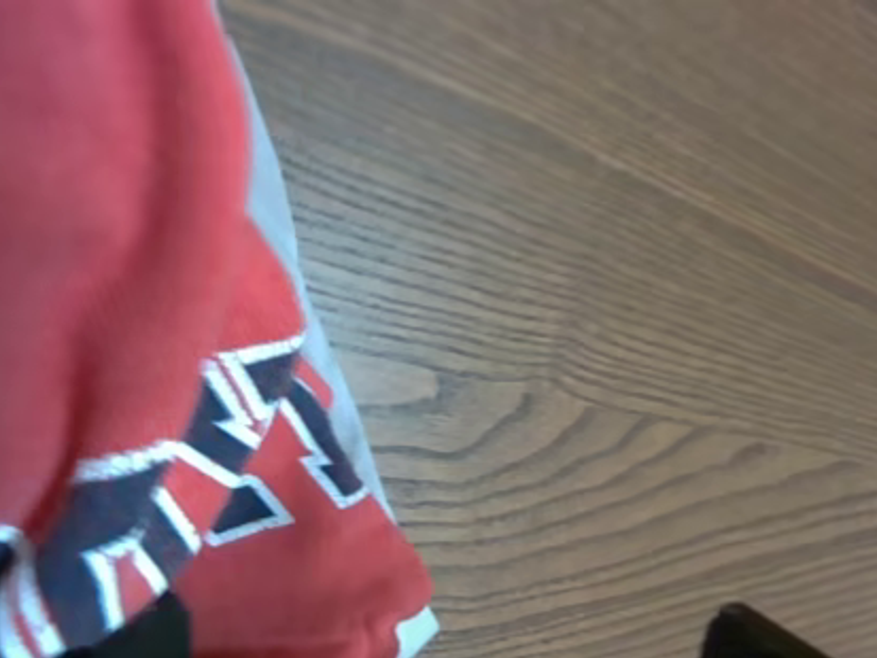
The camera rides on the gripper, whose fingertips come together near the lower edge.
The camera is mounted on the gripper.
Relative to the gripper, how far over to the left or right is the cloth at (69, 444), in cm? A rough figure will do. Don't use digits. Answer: Left by eight centimetres
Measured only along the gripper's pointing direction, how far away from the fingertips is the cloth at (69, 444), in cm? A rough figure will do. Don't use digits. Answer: Five centimetres
